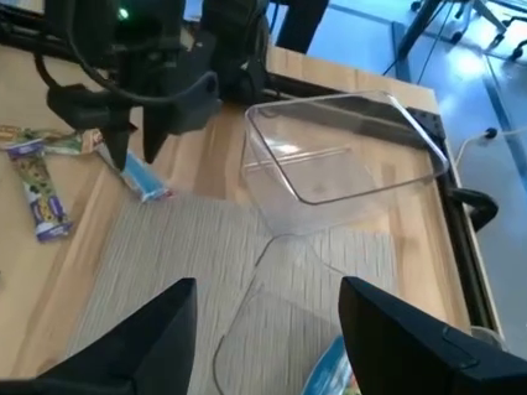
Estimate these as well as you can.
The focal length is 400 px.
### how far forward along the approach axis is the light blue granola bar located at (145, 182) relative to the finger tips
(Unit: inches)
Around 15.3 inches to go.

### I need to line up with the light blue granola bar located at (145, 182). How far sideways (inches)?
From here, 4.7 inches left.

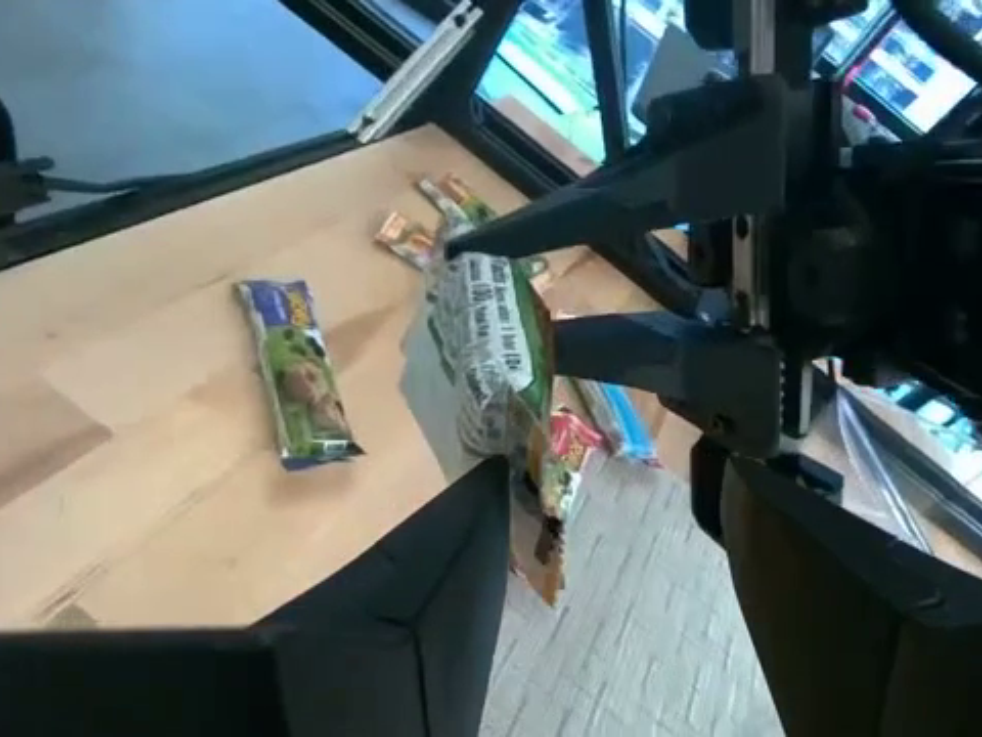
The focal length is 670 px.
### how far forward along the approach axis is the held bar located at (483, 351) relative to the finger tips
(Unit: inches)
Around 1.0 inches to go.

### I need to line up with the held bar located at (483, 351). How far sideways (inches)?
From here, 1.0 inches left.

